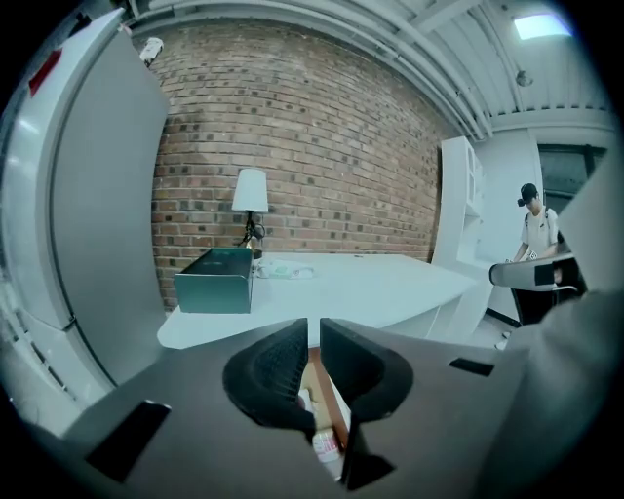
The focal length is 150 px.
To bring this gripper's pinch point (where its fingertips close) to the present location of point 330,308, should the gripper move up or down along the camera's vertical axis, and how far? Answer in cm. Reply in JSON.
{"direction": "down", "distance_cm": 9.4}

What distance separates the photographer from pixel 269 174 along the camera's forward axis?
72.8cm

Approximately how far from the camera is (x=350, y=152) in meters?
0.859

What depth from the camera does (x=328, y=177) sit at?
0.843 metres

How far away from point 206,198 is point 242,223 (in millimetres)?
235

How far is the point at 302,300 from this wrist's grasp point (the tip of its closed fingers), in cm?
26.6

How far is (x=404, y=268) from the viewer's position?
74.7cm

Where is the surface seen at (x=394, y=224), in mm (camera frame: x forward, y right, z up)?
(1108, 668, 192)

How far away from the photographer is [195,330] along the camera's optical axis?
0.663ft

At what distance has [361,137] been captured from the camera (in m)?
0.863

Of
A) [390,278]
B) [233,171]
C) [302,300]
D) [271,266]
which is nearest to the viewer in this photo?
[302,300]

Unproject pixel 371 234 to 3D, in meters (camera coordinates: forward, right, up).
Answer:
(1.040, 0.437, 0.101)

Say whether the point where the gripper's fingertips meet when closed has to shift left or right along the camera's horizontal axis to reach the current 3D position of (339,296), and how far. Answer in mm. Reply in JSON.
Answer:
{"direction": "right", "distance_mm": 68}

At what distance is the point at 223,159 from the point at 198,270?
0.663 metres

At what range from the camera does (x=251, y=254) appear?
0.467 meters

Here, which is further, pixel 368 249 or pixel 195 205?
pixel 368 249

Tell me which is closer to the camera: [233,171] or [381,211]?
[233,171]

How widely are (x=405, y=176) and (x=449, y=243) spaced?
829mm

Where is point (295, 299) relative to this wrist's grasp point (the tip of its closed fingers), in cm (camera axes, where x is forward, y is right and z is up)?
(25.3, -5.1, -7.9)

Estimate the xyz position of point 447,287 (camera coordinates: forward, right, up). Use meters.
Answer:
(0.494, 0.580, -0.173)

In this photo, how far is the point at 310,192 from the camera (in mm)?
825

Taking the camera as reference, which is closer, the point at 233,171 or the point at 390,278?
the point at 390,278

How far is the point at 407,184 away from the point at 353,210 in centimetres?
63.4

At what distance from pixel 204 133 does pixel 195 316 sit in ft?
2.894

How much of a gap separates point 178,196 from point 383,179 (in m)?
1.319

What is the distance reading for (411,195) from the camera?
1.133 metres

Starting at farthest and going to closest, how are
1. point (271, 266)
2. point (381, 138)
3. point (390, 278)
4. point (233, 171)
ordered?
1. point (381, 138)
2. point (233, 171)
3. point (390, 278)
4. point (271, 266)
